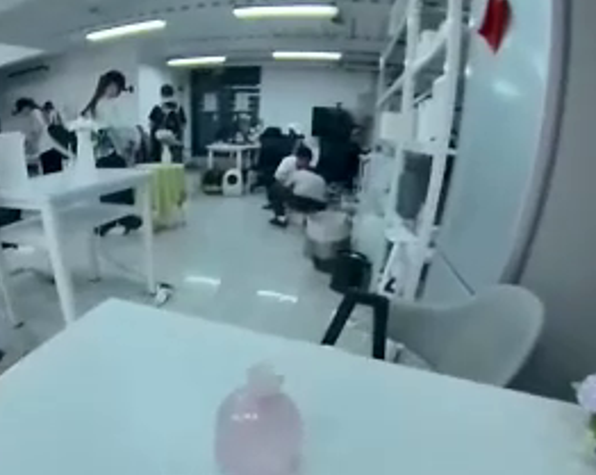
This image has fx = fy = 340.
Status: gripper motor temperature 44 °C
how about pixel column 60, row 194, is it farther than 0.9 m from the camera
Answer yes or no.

Yes

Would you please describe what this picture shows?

A bright indoor workspace with several people in the background, white shelving on the right, and a translucent pink object on a white table in the foreground.

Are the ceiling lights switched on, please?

Yes, they are on.

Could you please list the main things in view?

Tables, a chair, shelves, people, a pink bottle

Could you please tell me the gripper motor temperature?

The gripper motor temperature is 44 °C.

